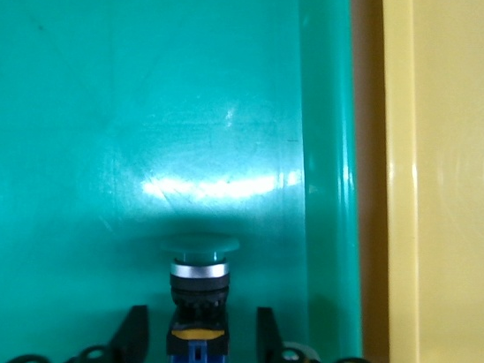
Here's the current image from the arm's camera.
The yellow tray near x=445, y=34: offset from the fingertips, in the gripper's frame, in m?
It's 0.135 m right, 0.150 m up and 0.044 m forward in the gripper's frame.
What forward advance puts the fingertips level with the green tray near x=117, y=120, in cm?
The green tray near x=117, y=120: 3.8 cm.
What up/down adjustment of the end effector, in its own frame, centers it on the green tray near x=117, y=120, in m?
The up/down offset of the green tray near x=117, y=120 from the tool axis, in the end effector's frame, is 0.101 m up.
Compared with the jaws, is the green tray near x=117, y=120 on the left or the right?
Left, as far as I can tell.
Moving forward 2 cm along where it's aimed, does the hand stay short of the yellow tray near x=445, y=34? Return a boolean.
True
